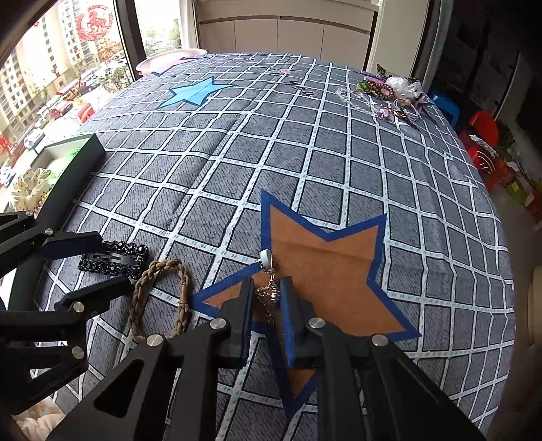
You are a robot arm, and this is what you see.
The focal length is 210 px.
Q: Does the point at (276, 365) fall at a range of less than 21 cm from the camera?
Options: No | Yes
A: Yes
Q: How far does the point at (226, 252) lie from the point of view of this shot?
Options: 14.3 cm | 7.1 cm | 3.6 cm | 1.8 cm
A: 14.3 cm
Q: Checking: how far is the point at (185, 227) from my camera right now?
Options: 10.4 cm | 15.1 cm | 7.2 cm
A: 15.1 cm
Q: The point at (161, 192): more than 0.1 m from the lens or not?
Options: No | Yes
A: Yes
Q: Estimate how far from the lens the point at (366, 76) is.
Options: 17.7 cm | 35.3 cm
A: 35.3 cm
